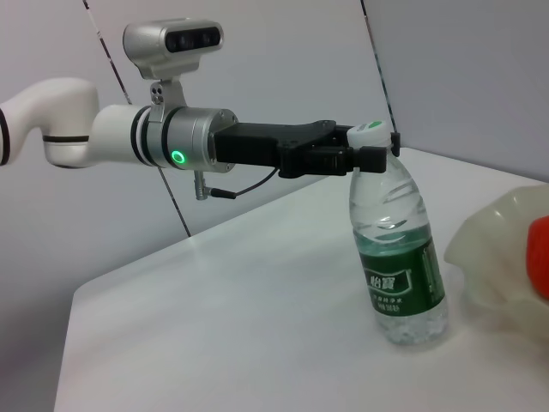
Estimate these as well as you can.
How far back from the lens is the bottle at <399, 257>, in inches? Answer: 15.3 inches.
How far back from the lens is the point at <407, 161>, in inches? Answer: 33.0 inches.
How far back from the lens is the point at <144, 39>, in inches? Answer: 15.9 inches.
How far back from the lens is the point at <327, 197>, in inches? Answer: 32.2 inches.
